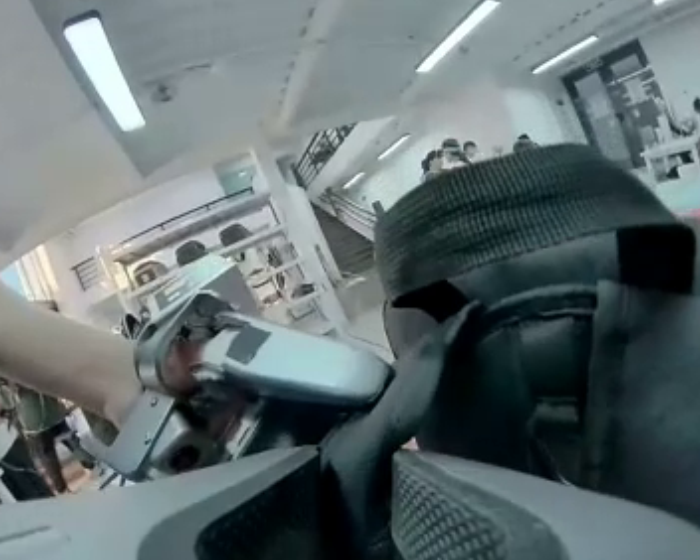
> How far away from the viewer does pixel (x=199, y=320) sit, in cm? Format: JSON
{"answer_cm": 16.6}
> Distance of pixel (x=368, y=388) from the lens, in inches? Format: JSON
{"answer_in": 4.8}
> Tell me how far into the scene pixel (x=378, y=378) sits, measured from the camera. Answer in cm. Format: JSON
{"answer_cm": 12.3}
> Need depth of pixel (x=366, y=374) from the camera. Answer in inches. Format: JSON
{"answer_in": 4.9}
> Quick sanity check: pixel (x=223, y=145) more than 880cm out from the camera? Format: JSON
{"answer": false}
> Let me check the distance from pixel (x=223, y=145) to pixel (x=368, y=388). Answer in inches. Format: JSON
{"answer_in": 164.3}
